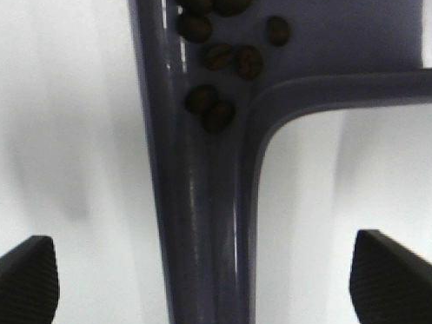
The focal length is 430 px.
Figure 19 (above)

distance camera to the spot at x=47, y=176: 161 millimetres
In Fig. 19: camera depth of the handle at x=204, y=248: 167 millimetres
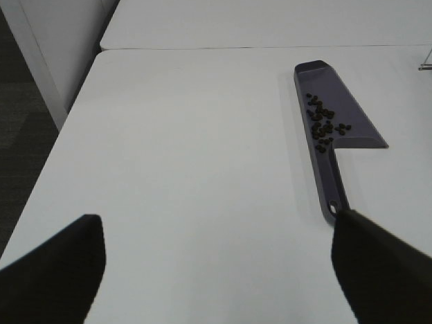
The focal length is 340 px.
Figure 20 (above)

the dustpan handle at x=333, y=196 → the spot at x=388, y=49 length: 415 millimetres
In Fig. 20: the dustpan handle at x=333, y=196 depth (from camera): 445 millimetres
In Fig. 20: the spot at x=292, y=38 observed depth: 728 millimetres
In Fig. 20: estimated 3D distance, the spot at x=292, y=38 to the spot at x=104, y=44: 405 millimetres
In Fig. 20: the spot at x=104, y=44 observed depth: 727 millimetres
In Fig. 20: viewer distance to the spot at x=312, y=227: 427 millimetres
